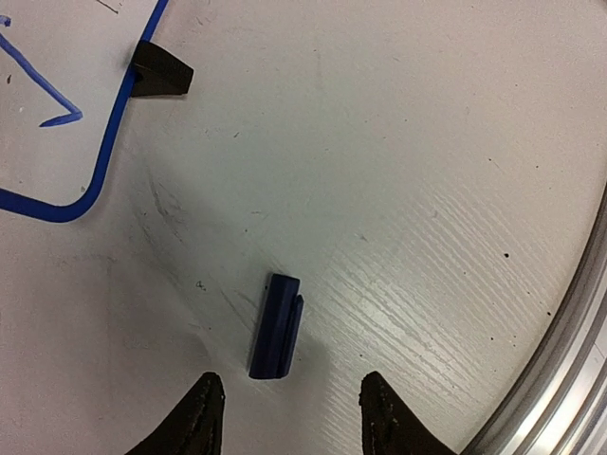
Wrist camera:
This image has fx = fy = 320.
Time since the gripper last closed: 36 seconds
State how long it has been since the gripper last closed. It has been 36 seconds since the gripper last closed.
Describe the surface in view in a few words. A scuffed, whitish, smooth surface
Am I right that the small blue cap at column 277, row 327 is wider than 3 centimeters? no
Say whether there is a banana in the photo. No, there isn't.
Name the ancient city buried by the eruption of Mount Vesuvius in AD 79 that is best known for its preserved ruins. Pompeii
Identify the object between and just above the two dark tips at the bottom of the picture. It is a dark blue marker cap with a clip.
